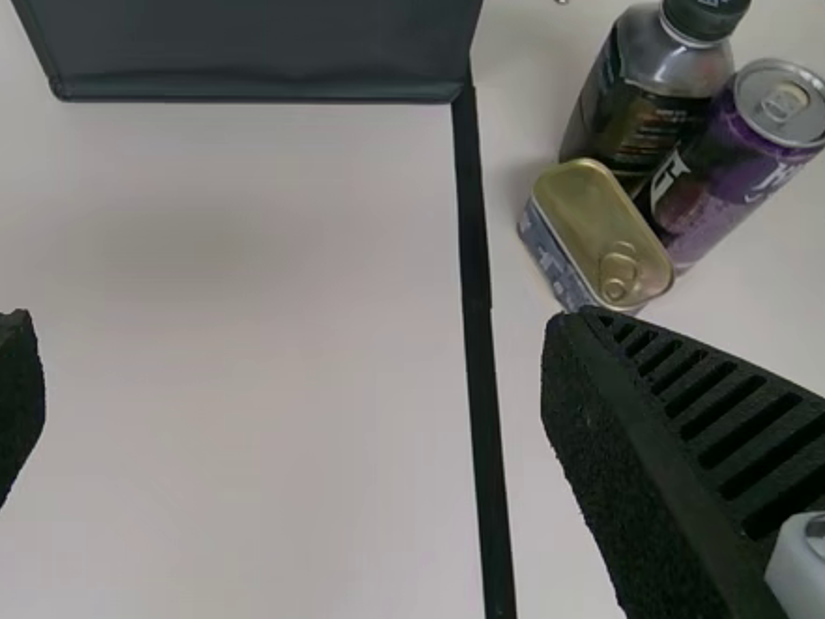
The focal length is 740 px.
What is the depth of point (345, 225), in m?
0.491
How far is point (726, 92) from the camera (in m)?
0.368
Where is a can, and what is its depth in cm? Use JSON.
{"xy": [779, 113], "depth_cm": 36.0}
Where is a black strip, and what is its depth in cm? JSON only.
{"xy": [466, 141], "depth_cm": 52.5}
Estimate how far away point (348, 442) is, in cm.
43.0
